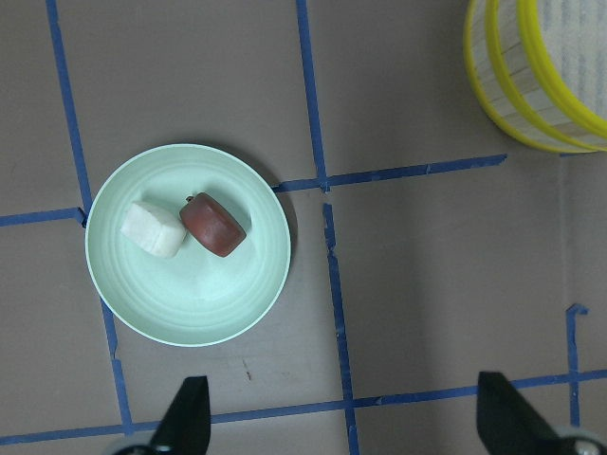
The three-part move needed to put the fingertips on the white bun near 152,227 is 6.1 inches to the left, 1.2 inches up and 9.8 inches forward.
